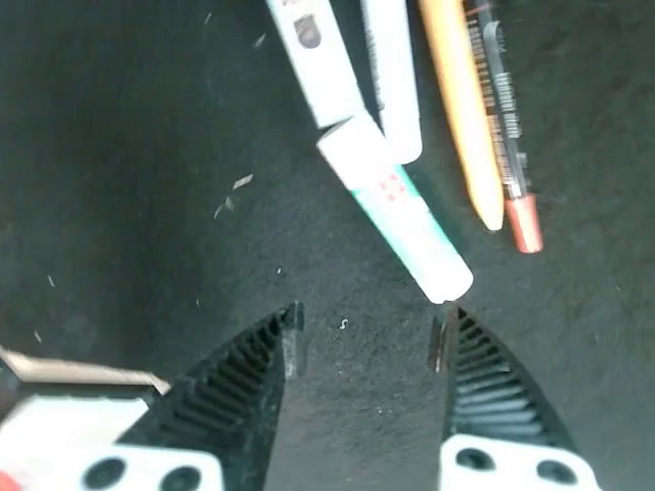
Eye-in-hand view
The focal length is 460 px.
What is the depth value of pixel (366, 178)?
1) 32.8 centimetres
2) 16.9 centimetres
2
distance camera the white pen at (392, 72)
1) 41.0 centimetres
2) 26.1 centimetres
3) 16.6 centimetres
3
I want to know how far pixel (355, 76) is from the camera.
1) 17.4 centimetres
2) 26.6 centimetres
1
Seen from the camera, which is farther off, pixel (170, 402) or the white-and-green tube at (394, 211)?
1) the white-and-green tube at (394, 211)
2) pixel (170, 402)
1
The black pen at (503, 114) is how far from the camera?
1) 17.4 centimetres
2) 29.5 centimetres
1
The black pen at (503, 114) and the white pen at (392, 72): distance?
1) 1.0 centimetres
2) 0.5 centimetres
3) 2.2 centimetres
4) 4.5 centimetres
4
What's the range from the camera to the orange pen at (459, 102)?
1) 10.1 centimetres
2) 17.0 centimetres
2
